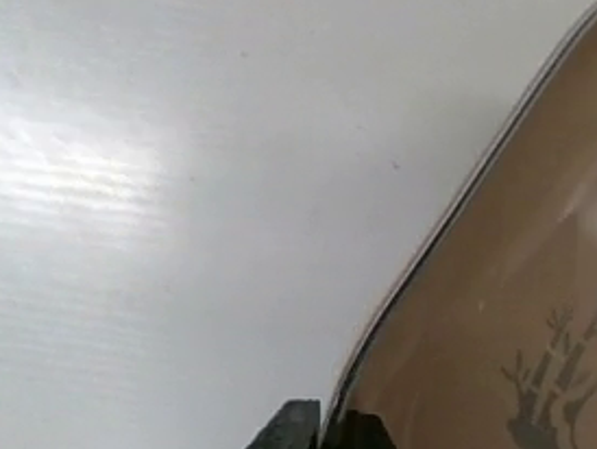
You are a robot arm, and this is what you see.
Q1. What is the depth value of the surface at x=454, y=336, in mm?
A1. ~164 mm

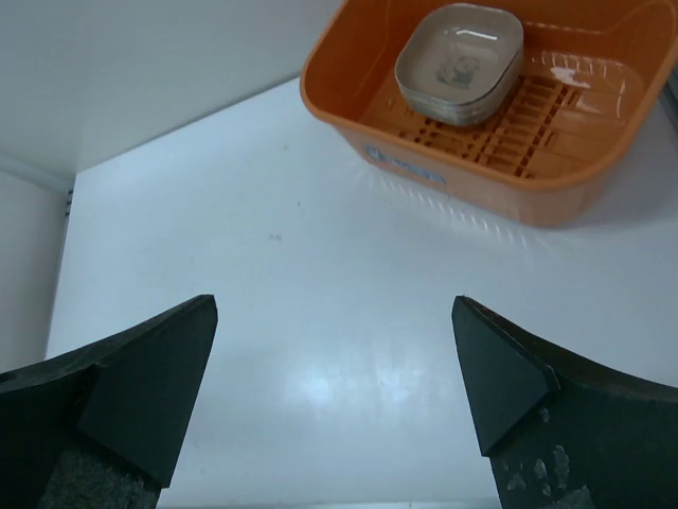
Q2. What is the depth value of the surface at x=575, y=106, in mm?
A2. ~520 mm

